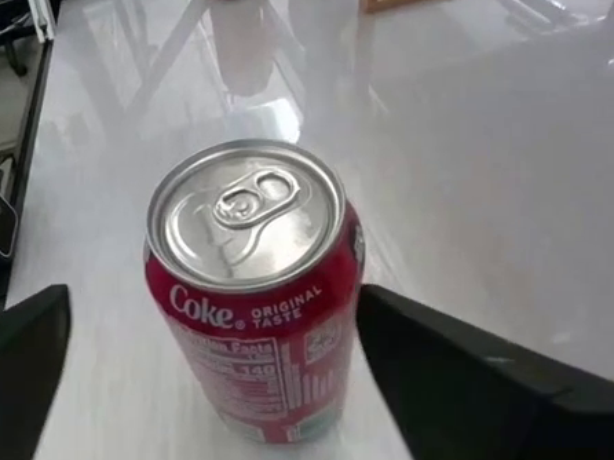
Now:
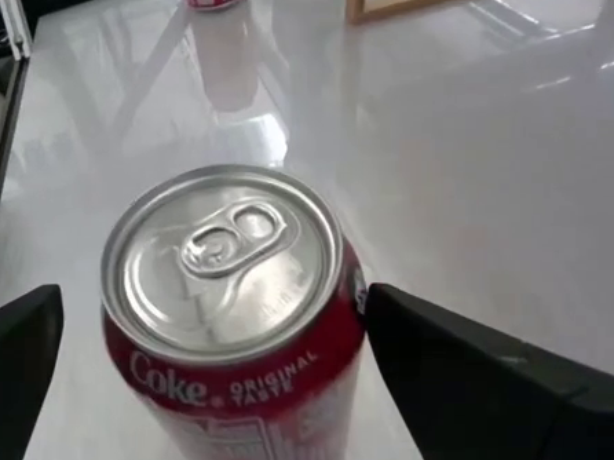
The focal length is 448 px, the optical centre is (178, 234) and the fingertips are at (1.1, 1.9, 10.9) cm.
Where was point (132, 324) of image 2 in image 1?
[173, 263]
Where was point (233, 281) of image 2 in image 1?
[255, 231]
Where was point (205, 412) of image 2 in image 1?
[230, 333]
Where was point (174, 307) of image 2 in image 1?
[206, 251]
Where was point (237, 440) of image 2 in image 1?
[254, 360]
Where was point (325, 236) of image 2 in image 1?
[331, 198]
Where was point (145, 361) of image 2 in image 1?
[183, 292]
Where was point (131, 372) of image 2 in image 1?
[170, 302]
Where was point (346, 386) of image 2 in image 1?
[345, 321]
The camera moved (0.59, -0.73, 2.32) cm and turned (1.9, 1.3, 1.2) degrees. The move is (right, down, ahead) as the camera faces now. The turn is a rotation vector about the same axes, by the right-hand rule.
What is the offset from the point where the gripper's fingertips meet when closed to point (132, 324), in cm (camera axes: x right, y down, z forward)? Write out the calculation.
In image 1: (173, 263)
Lens distortion: small
Corrected for the turn = (173, 263) rotated by (-1.9, -1.3, -1.2) degrees = (164, 278)
Parallax in y = 278 − 324 = -46 px
Pixels from centre = 278 − 234 = 44 px
Depth = (focal length × move down − pixels from centre × move ahead) / parallax = (448 × (-0.73) − 44 × 2.32) / (-46) = (-327.04 − 102.08) / (-46) = -429.12 / (-46) = 9.3 cm
Right of the camera = (x − centre x) × depth / focal length = (132 − 178) × 9.3 / 448 = -1.0 cm
Down from the camera = (y − centre y) × depth / focal length = (324 − 234) × 9.3 / 448 = 1.9 cm
From the fingertips = (right, down, depth) − fingertips = (-1.0, 1.9, 9.3) − (1.1, 1.9, 10.9) = (-2.1, 0.0, -1.6) cm
Between the fingers? maybe
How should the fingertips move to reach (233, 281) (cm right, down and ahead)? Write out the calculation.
In image 1: (255, 231)
Lens distortion: small
Corrected for the turn = (255, 231) rotated by (-1.9, -1.3, -1.2) degrees = (245, 244)
Parallax in y = 244 − 281 = -37 px
Pixels from centre = 244 − 234 = 10 px
Depth = (focal length × move down − pixels from centre × move ahead) / parallax = (448 × (-0.73) − 10 × 2.32) / (-37) = (-327.04 − 23.2) / (-37) = -350.24 / (-37) = 9.5 cm
Right of the camera = (x − centre x) × depth / focal length = (233 − 178) × 9.5 / 448 = 1.2 cm
Down from the camera = (y − centre y) × depth / focal length = (281 − 234) × 9.5 / 448 = 1.0 cm
From the fingertips = (right, down, depth) − fingertips = (1.2, 1.0, 9.5) − (1.1, 1.9, 10.9) = (0.1, -0.9, -1.4) cm
Between the fingers? maybe
